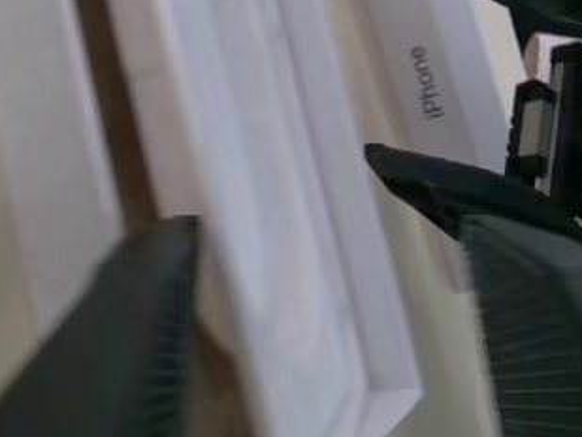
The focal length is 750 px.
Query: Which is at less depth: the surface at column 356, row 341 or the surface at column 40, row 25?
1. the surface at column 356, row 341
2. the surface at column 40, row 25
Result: 2. the surface at column 40, row 25
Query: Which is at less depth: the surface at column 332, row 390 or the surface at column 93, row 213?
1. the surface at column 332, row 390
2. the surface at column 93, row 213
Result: 2. the surface at column 93, row 213
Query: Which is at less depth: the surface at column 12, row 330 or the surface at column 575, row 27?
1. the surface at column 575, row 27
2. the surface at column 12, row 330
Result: 2. the surface at column 12, row 330
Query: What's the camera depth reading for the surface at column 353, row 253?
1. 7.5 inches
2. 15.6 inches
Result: 1. 7.5 inches
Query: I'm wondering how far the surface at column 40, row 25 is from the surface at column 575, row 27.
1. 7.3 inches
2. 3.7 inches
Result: 1. 7.3 inches
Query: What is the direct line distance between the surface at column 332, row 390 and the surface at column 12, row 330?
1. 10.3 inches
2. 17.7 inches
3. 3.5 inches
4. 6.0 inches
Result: 3. 3.5 inches
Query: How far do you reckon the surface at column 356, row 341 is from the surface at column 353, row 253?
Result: 0.9 inches.
